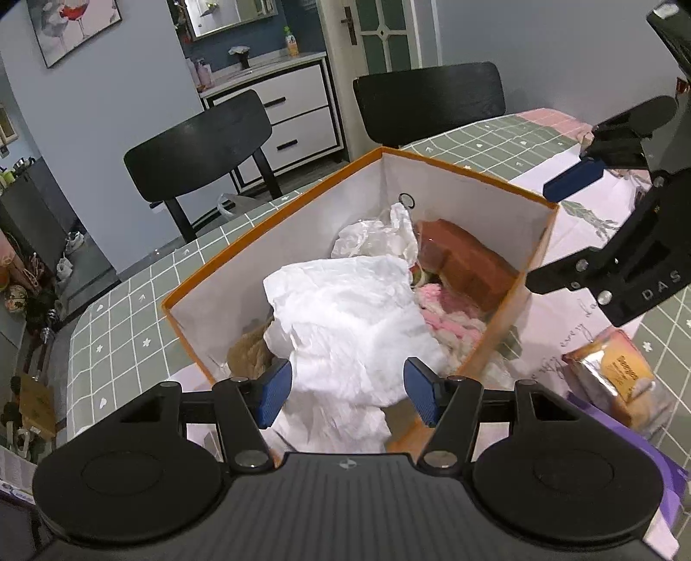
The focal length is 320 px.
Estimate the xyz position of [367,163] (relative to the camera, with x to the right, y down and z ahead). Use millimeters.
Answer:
(23, -141, 347)

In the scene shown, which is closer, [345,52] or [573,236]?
[573,236]

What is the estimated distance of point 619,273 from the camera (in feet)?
0.37

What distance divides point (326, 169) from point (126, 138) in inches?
51.01

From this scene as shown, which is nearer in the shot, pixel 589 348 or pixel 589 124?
pixel 589 348

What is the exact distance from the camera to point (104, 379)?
0.33 metres

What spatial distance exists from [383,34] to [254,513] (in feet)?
5.85

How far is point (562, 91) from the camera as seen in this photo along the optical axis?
638 mm

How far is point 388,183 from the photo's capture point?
38.4cm

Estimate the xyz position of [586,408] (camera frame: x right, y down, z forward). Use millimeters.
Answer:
(165, 84, 166)

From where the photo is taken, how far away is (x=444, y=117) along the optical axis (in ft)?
2.19

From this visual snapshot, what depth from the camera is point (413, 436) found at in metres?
0.15

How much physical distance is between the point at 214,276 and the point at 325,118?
191.6 cm

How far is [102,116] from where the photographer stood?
1088 millimetres

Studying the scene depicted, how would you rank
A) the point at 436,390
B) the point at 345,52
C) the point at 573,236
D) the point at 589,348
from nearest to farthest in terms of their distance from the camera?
the point at 436,390 → the point at 589,348 → the point at 573,236 → the point at 345,52

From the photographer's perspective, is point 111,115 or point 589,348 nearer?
point 589,348

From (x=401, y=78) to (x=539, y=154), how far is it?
348 millimetres

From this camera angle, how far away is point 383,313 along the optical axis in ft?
0.77

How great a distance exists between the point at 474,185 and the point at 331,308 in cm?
19.7

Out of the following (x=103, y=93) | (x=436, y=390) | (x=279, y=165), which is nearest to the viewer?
(x=436, y=390)

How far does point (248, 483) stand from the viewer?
5.1 centimetres

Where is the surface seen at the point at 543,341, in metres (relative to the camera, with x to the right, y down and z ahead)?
(0.198, 0.054, 0.278)

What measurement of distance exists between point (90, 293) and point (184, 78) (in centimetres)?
155.0
